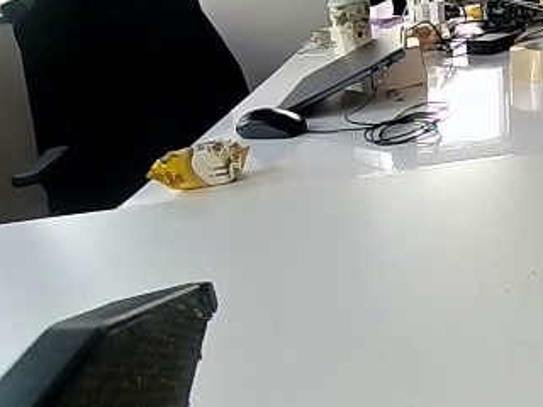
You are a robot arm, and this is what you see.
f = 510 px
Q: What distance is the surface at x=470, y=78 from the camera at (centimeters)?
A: about 80.9 cm
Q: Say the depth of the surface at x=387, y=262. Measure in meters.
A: about 0.364 m
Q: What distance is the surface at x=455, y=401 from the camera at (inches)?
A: about 9.0 in
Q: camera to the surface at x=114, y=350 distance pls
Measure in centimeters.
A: about 7.2 cm
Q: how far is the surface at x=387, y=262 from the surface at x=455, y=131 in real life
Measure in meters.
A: about 0.294 m
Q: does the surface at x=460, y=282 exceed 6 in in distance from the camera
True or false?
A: true
